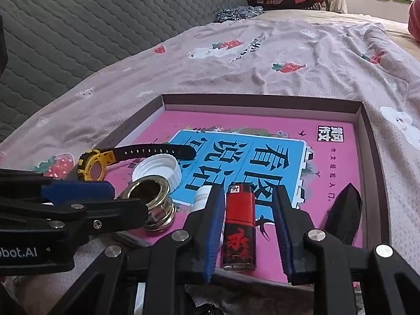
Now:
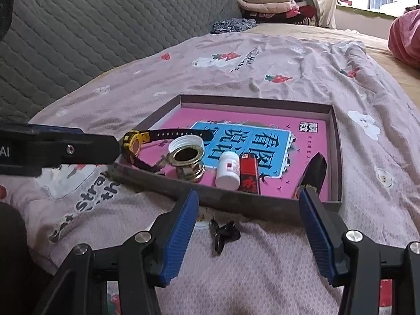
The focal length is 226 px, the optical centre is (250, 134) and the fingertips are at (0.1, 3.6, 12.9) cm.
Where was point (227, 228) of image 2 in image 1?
[203, 313]
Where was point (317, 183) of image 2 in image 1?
[346, 235]
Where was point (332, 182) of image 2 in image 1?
[368, 231]
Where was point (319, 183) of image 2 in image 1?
[350, 235]
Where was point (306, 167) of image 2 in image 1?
[330, 209]
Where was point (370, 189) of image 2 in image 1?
out of view
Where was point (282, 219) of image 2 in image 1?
[289, 297]
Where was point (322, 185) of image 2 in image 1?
[354, 238]
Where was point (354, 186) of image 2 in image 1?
[400, 234]
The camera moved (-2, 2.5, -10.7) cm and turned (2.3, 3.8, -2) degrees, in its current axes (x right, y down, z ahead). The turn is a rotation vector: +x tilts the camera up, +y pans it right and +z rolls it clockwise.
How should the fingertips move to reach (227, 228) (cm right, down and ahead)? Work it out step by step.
In image 1: (203, 313)
Lens distortion: too large to triangulate
Estimated depth ≈ 21.1 cm
Right of the camera ≈ -2.3 cm
Down from the camera ≈ 9.5 cm
Offset = (right, down, depth) − fingertips = (-2.3, 9.5, 21.1) − (0.1, 3.6, 12.9) = (-2.4, 5.9, 8.2) cm
Between the fingers? no
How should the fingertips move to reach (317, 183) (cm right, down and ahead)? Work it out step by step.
In image 1: (346, 235)
Lens distortion: too large to triangulate
Estimated depth ≈ 23.0 cm
Right of the camera ≈ 7.1 cm
Down from the camera ≈ 5.2 cm
Offset = (right, down, depth) − fingertips = (7.1, 5.2, 23.0) − (0.1, 3.6, 12.9) = (7.0, 1.6, 10.1) cm
Between the fingers? no
